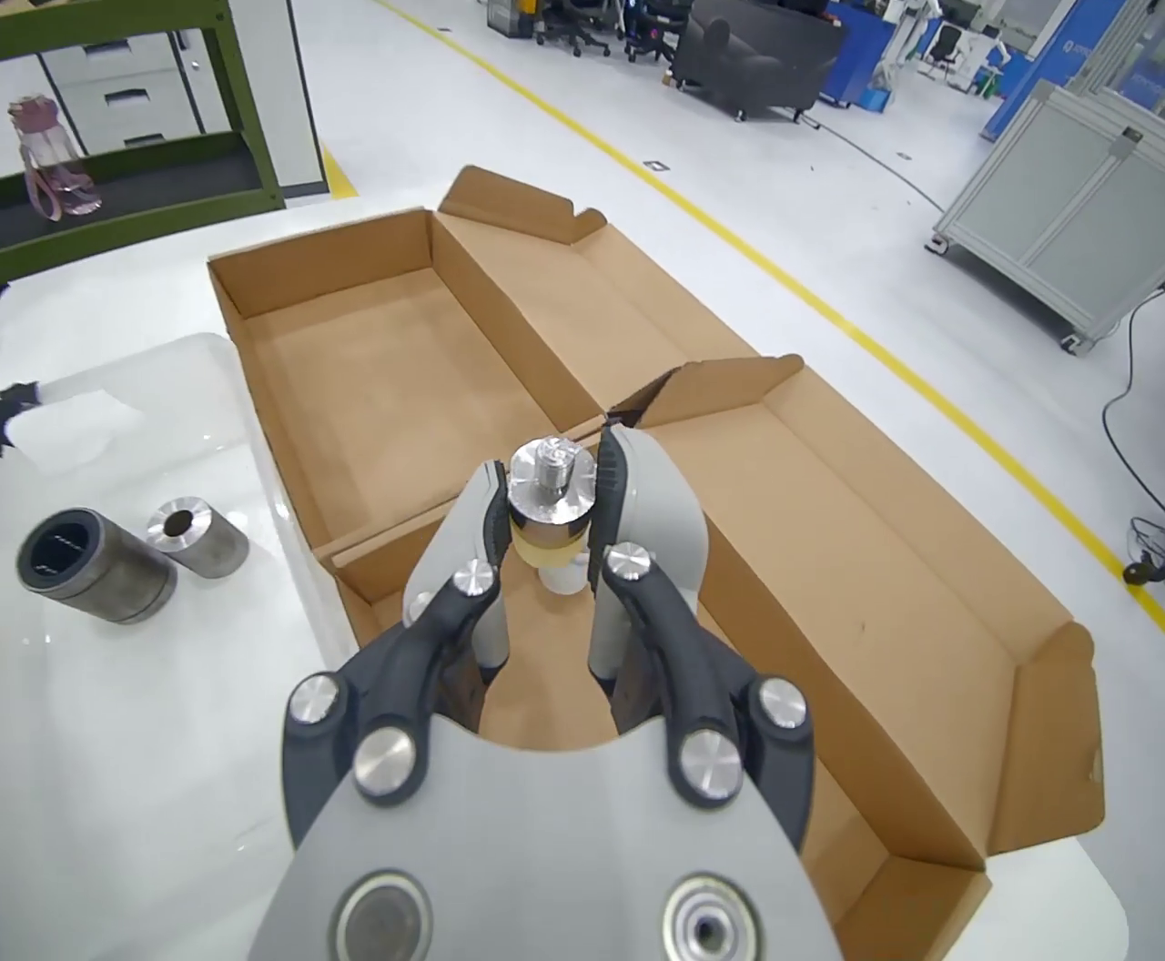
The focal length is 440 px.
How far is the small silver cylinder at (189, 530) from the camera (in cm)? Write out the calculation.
Actual size: about 6.1 cm
Endpoints: (157, 510), (241, 563)
Size in pixels = sqrt((241 - 157)^2 + (563 - 510)^2) = 99 px
Distance from the camera = focal length * actual size / size in pixels = 440 * 6.1 / 99 = 27.1 cm
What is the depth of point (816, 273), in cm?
184.9
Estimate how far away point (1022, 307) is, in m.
2.116
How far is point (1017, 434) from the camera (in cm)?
149.0
